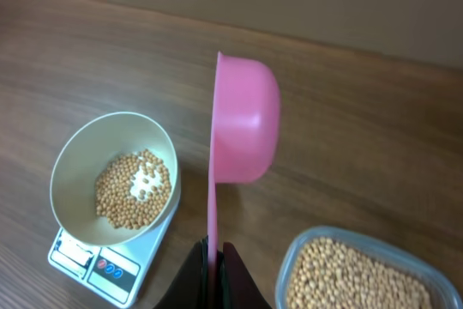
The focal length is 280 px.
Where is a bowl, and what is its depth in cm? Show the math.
Pixel: (123, 132)
Edges: (92, 121), (134, 238)
Size in the image = √((134 - 92)² + (238 - 121)²) = 124 px
Real size ≈ 16.3 cm
Distance from the camera = focal length · real size / size in the image = 280 · 16.3 / 124 = 36.8 cm
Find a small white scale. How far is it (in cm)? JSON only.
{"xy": [109, 269], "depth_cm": 37.9}
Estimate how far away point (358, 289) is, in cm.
29.0
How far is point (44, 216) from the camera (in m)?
0.448
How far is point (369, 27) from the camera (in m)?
0.393
